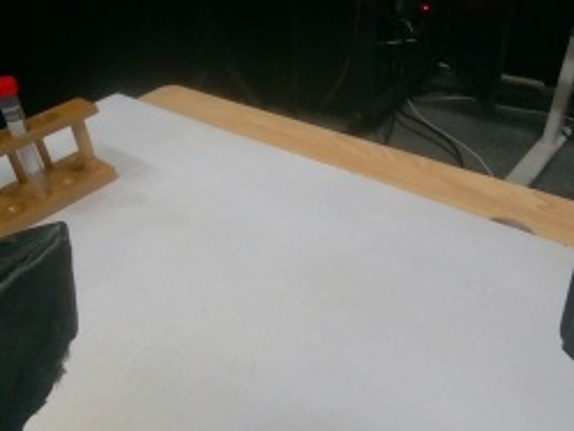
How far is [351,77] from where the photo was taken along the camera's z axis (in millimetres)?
1711

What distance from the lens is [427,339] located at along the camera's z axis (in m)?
0.35

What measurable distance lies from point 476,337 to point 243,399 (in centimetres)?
16.2

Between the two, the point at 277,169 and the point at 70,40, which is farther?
the point at 70,40

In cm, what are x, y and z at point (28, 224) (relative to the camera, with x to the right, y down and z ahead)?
(-24.8, 0.9, 47.0)

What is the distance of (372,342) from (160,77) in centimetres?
149.7

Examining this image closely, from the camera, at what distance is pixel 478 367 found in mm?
327

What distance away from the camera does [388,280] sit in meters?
0.39

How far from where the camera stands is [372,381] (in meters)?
0.32

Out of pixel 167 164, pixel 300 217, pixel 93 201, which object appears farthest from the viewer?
pixel 167 164

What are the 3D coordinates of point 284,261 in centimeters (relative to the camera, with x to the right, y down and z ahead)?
(-0.2, 3.8, 41.6)

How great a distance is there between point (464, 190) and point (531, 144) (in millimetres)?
1413

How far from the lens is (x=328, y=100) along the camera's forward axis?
68.83 inches

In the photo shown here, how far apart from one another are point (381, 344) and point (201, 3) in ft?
5.05

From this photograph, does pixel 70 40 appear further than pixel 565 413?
Yes

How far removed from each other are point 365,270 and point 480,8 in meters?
1.62

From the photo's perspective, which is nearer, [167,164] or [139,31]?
[167,164]

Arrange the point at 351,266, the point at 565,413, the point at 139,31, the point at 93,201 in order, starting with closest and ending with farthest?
the point at 565,413 → the point at 351,266 → the point at 93,201 → the point at 139,31

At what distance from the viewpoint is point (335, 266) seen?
40.8 cm

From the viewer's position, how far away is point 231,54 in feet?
5.80

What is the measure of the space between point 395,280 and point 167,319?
0.18m

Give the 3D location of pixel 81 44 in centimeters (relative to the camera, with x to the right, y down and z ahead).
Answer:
(-57.7, -48.0, 137.9)

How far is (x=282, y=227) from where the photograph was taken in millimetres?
453
